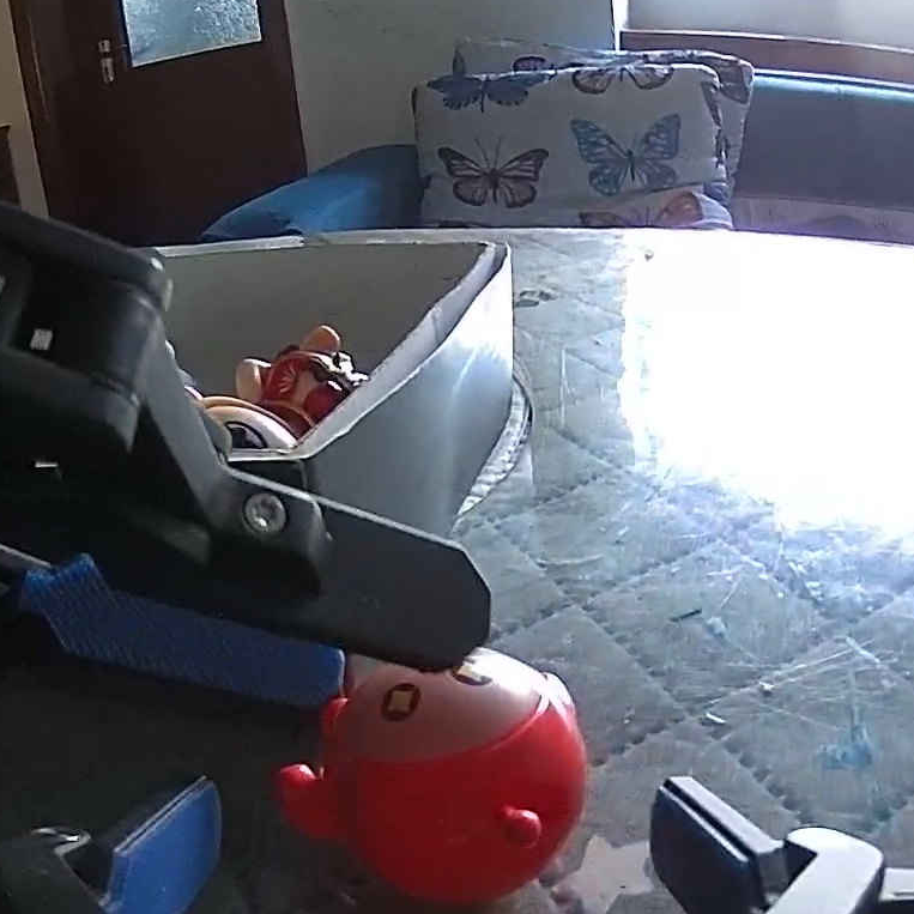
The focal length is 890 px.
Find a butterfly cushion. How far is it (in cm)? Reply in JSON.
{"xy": [516, 149], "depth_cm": 152.5}
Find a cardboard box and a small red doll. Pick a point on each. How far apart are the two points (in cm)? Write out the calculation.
Cardboard box: at (357, 462), depth ~ 19.5 cm
Small red doll: at (449, 781), depth ~ 13.3 cm
Difference in the image plane ~ 6.0 cm
Depth difference = 19.5 - 13.3 = 6.2 cm
Total distance = sqrt(difference in the image plane**2 + depth difference**2) = sqrt(6.0**2 + 6.2**2) = 8.6 cm
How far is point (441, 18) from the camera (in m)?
1.76
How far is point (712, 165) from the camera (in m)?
1.45
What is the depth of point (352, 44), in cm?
184.5
